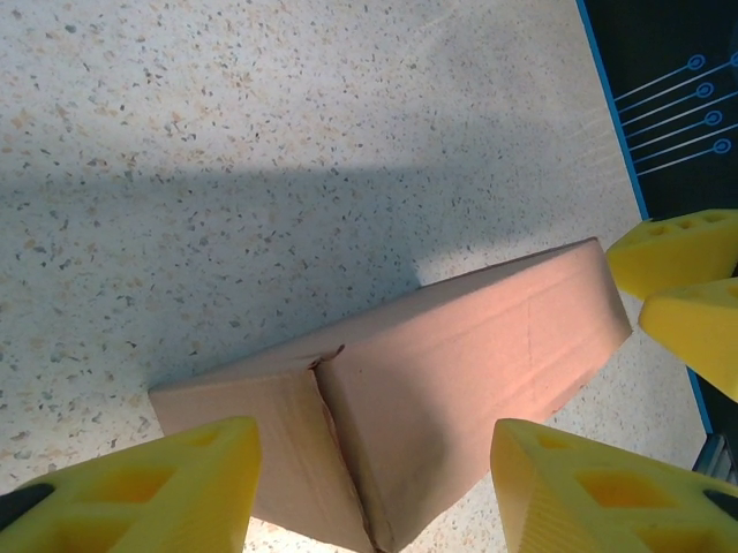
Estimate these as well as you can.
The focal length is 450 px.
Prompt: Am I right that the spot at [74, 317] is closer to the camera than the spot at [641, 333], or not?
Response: yes

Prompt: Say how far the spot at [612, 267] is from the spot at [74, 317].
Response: approx. 21.7 cm

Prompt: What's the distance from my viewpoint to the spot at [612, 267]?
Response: approx. 20.4 cm

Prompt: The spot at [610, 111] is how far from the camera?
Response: approx. 60.5 cm

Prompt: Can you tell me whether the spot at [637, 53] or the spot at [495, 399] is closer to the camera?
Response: the spot at [495, 399]

